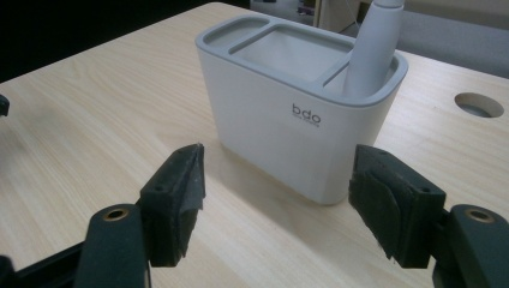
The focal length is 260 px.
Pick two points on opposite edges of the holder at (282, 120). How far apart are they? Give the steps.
Physical size: about 12.7 cm
Opposite edges: (250, 161), (314, 28)
Size in pixels = sqrt((314 - 250)^2 + (161 - 28)^2) = 148 px
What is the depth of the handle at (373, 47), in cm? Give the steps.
Physical size: about 2.2 cm
Opposite edges: (356, 42), (392, 54)
Size in pixels = sqrt((392 - 356)^2 + (54 - 42)^2) = 38 px
Distance from the camera = focal length * physical size / size in pixels = 260 * 2.2 / 38 = 15.1 cm
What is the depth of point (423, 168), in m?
0.25
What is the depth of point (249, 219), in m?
0.22
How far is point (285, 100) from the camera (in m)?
0.17
